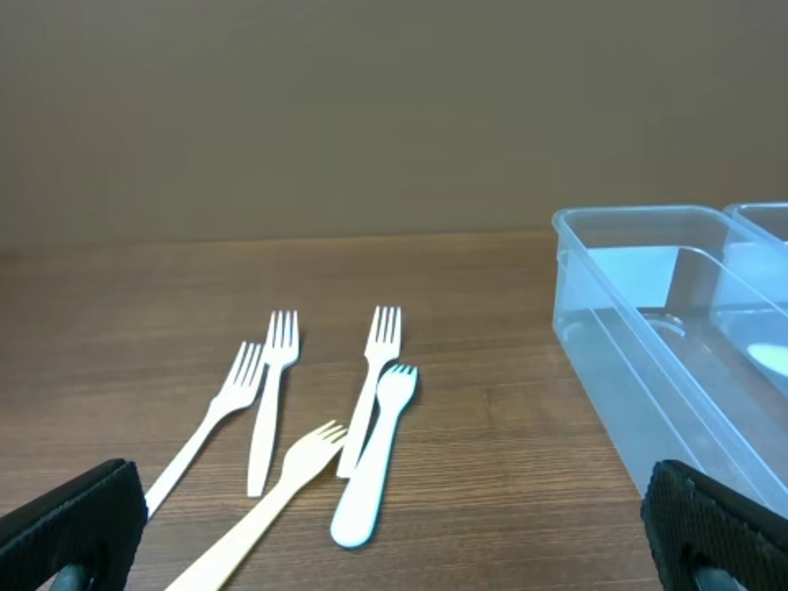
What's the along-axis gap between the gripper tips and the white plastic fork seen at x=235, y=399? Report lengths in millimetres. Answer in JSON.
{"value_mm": 235}
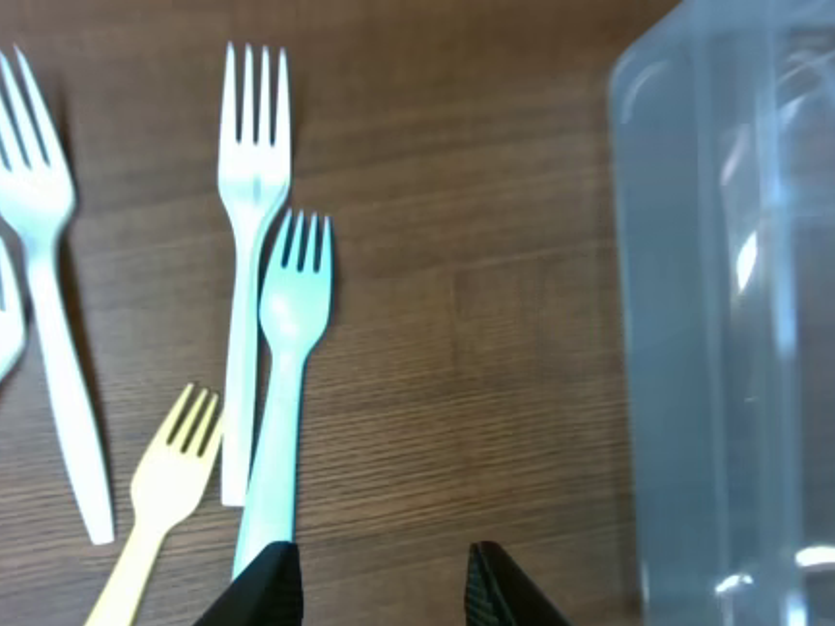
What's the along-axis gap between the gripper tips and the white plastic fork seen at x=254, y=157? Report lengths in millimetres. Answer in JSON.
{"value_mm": 177}
